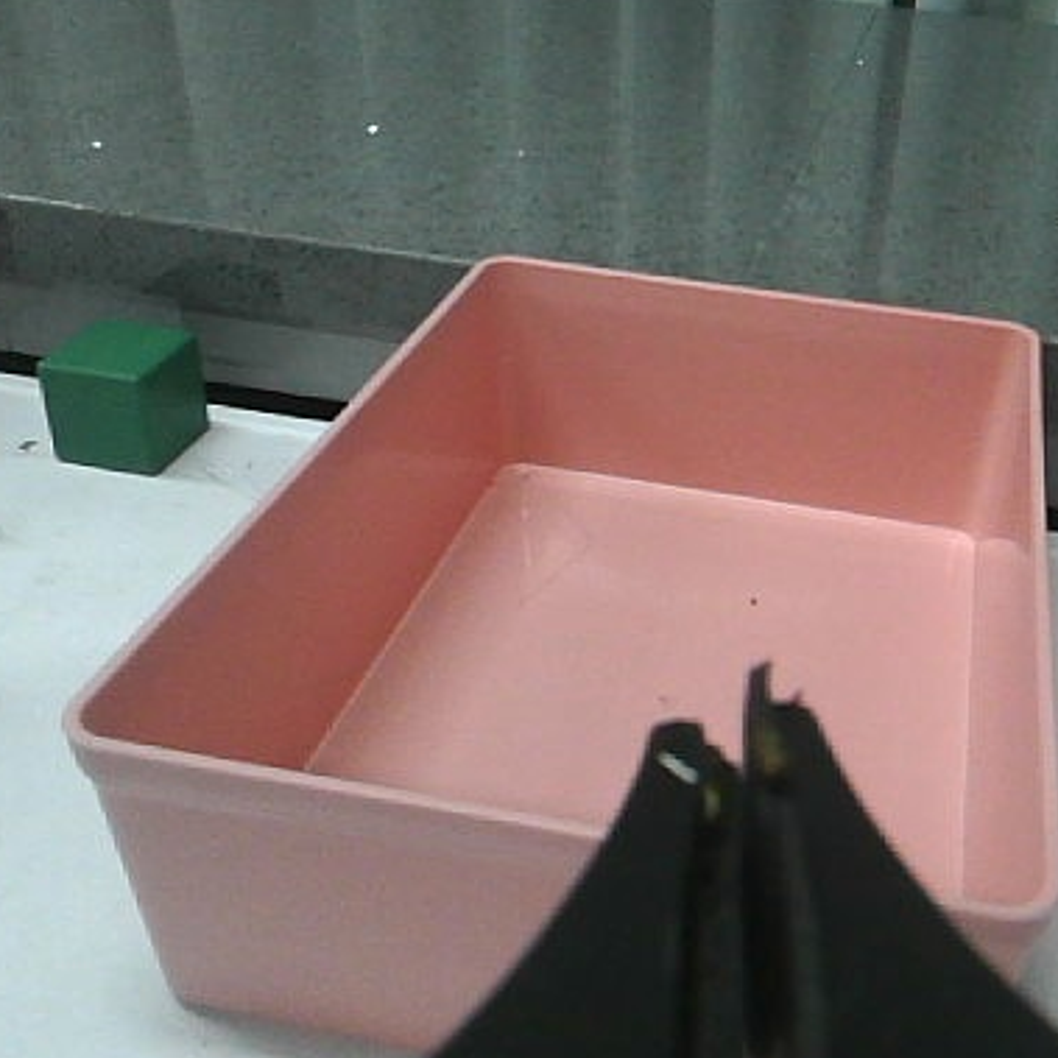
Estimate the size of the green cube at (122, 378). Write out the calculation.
Physical span ~ 6.7 cm
Edges: (122, 322), (122, 470)
Apparent span = 470 - 322 = 148 px
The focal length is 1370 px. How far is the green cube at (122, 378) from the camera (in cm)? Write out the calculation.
Distance from the camera = focal length * physical span / apparent span = 1370 * 6.7 / 148 = 62.0 cm
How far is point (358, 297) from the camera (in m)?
0.624
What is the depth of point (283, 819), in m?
0.324
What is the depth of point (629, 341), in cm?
58.9
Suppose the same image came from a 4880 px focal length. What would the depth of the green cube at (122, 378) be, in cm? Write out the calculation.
Distance from the camera = focal length * physical span / apparent span = 4880 * 6.7 / 148 = 220.9 cm
